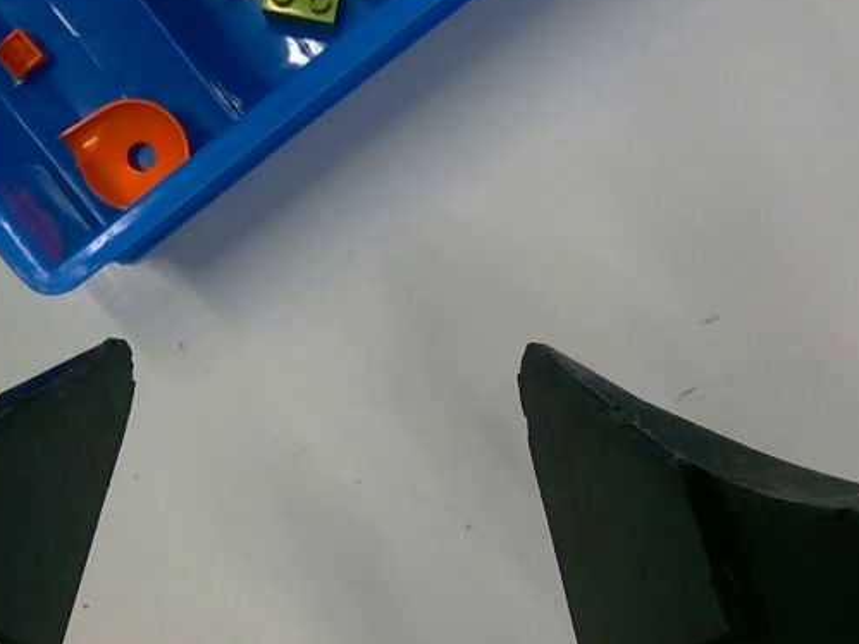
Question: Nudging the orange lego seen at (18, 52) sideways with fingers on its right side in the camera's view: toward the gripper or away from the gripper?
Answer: Away from the gripper.

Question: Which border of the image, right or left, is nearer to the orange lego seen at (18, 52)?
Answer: Left.

